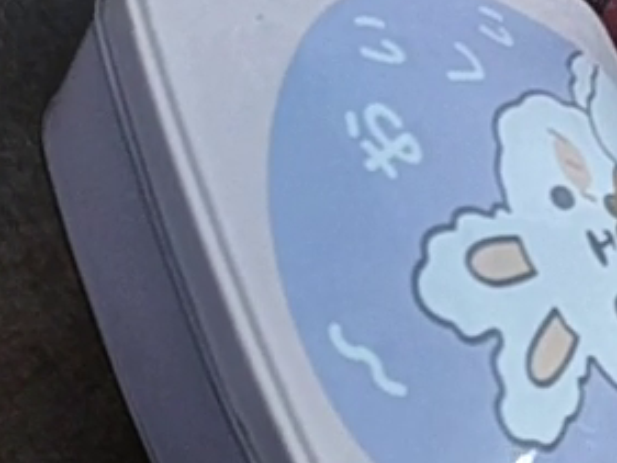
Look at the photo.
**Question:** So how far is the surface at <40, 426> from the surface at <433, 281>? In cm, please. A rough figure will do. Just the number.
**Answer:** 9

**Question:** What is the Euclidean distance between the surface at <55, 314> and the surface at <473, 371>? In cm, please. A rough figure will do. Just the number.
**Answer:** 9

**Question:** Work out how far the surface at <323, 93> is from the surface at <75, 126>. In cm, please. A rough figure will do. Just the number.
**Answer:** 5

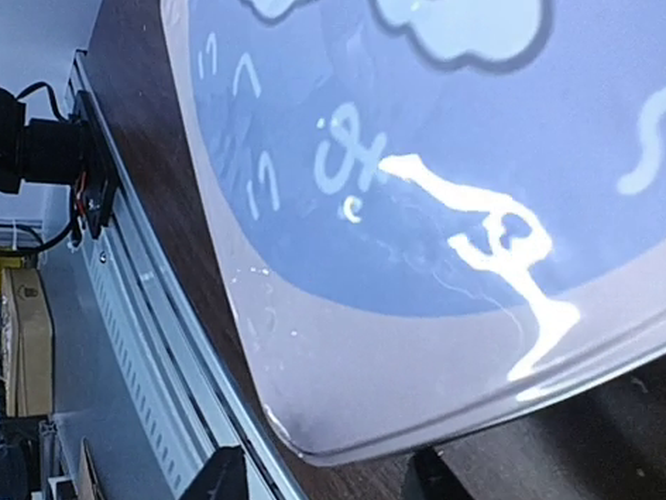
**Question:** So how far is the surface at <43, 229> from the surface at <112, 215>? In cm, please. A rough figure will do. Just the number.
**Answer:** 37

**Question:** What is the Euclidean distance between the surface at <476, 335> and the surface at <110, 297>? In cm, please. A rough figure will do. Just the number.
**Answer:** 37

**Question:** Work out how far the surface at <30, 78> is from the surface at <215, 225>. In cm, please. A rough figure will do. Just the number.
**Answer:** 59

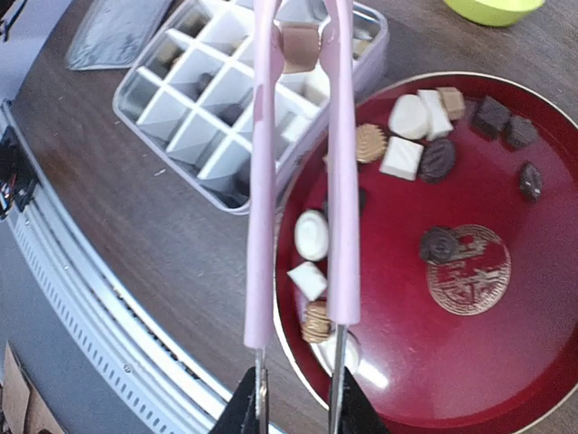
**Question:** So how far is the surface at <124, 294> from the surface at <453, 53>? In cm, please. A rough figure will do. Just the number.
**Answer:** 40

**Question:** What is the Euclidean distance between the surface at <137, 170> and the surface at <415, 51>? In cm, please. A rough figure will do. Just the number.
**Answer:** 29

**Question:** Work out how far the surface at <532, 382> is from the surface at <391, 231>. In cm, please. A rough figure will do. Just the number.
**Answer:** 19

